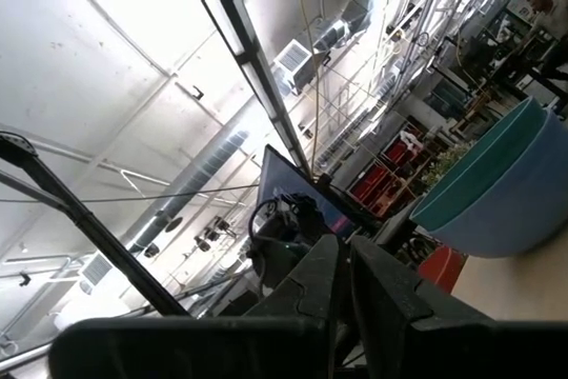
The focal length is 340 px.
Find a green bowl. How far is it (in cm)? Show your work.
Pixel: (488, 159)
Edges: (422, 225), (540, 107)
Span in pixels = sqrt((540 - 422)^2 + (225 - 107)^2) = 167 px
True span ≈ 13.2 cm
Depth = focal length * true span / span in pixels = 340 * 13.2 / 167 = 26.9 cm
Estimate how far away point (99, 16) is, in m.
2.094
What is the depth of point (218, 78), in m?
3.341
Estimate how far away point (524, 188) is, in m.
0.248
